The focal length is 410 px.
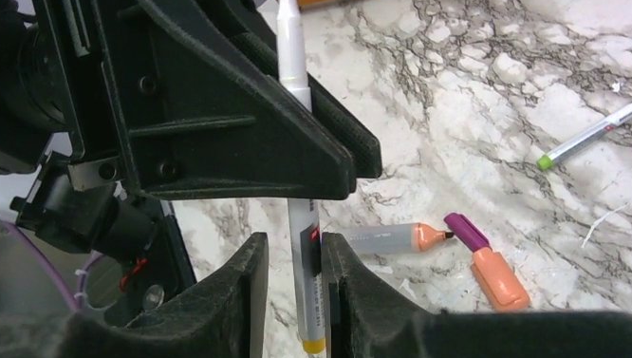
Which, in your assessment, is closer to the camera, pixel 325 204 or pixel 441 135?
pixel 441 135

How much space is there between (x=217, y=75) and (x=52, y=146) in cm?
34.2

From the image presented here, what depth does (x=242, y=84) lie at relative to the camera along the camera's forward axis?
12.3cm

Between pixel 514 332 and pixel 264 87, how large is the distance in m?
0.102

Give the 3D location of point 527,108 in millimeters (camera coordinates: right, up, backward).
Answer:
(176, 58, -343)

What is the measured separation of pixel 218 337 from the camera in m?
0.068

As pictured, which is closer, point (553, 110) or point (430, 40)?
point (553, 110)

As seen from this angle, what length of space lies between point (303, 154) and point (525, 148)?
26.9 centimetres

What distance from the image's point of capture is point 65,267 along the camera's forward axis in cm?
54.4

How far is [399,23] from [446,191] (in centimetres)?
22.3

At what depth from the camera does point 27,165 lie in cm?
23.9

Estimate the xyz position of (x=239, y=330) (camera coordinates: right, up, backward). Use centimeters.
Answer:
(-1.7, -3.3, -8.8)

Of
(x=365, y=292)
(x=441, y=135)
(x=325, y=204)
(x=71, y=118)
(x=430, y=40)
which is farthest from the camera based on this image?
(x=430, y=40)

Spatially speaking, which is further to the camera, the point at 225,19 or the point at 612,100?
the point at 612,100

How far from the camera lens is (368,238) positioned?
340 mm

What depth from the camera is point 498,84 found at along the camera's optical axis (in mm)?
367

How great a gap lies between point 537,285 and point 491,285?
3.3 cm

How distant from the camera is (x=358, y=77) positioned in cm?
45.5

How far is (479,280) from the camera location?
287 millimetres

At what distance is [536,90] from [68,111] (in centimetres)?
34.4

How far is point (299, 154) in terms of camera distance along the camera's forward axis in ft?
0.398

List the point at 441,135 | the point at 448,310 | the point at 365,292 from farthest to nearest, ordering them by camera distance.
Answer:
the point at 441,135
the point at 448,310
the point at 365,292

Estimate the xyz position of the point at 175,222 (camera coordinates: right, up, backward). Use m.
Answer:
(-0.168, -0.052, -0.489)
